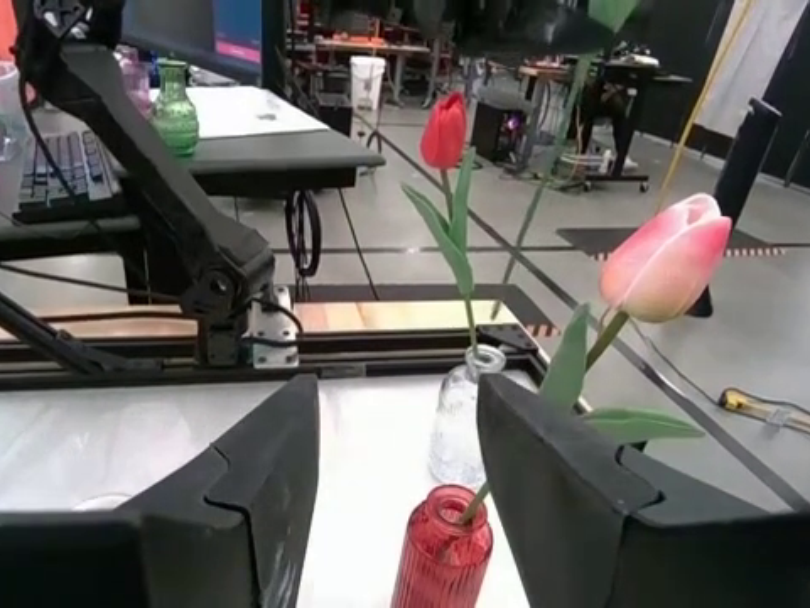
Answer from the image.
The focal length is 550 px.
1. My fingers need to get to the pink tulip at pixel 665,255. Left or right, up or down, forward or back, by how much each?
0.094 meters right, 0.009 meters up and 0.078 meters forward to reach the pink tulip at pixel 665,255.
